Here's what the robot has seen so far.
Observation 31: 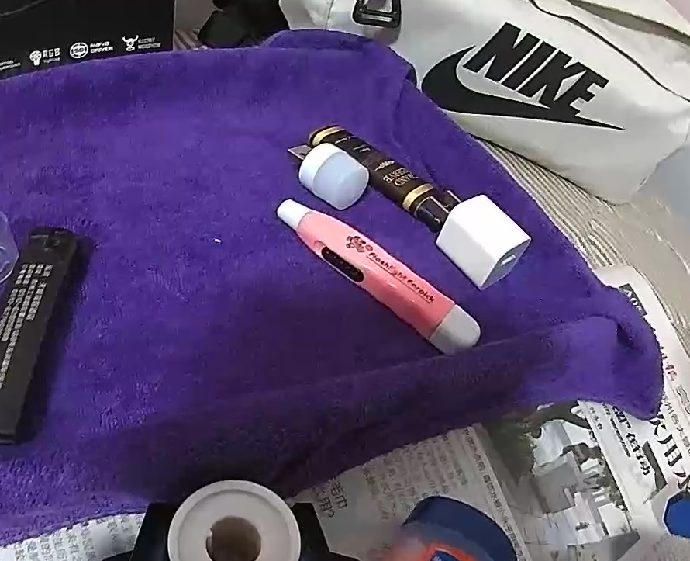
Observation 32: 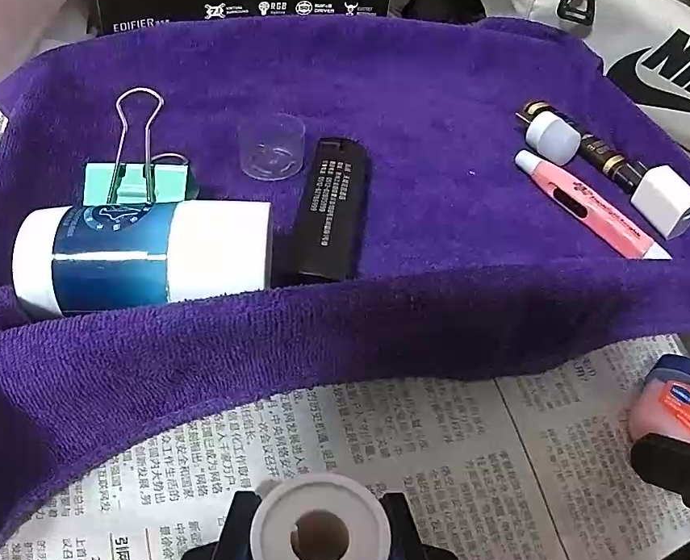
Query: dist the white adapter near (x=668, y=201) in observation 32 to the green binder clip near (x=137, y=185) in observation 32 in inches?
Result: Best guess: 9.3 in.
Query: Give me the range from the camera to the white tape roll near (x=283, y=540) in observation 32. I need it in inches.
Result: Its depth is about 3.4 in.
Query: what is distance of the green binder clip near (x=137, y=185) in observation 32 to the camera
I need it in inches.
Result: 6.5 in, roughly.
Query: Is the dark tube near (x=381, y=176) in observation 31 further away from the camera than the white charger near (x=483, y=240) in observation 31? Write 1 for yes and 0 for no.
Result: 1
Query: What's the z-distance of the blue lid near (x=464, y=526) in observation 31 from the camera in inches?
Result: I'd estimate 4.4 in.
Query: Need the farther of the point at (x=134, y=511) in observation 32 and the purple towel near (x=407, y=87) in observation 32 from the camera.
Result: The purple towel near (x=407, y=87) in observation 32 is deeper.
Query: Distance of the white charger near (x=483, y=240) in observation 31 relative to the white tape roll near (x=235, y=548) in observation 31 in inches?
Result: 5.7 in or so.
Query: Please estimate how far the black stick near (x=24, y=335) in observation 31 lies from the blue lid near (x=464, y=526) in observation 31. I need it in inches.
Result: About 5.4 in, straight-line.
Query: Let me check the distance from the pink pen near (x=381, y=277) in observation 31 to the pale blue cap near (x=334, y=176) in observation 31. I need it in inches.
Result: Best guess: 2.0 in.
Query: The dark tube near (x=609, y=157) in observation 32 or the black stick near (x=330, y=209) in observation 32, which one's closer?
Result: The black stick is the nearer one.
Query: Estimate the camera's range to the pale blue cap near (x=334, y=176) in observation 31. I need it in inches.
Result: The pale blue cap near (x=334, y=176) in observation 31 sits about 7.7 in away.
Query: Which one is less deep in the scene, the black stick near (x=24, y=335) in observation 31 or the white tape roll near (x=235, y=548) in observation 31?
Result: Looks like the white tape roll.
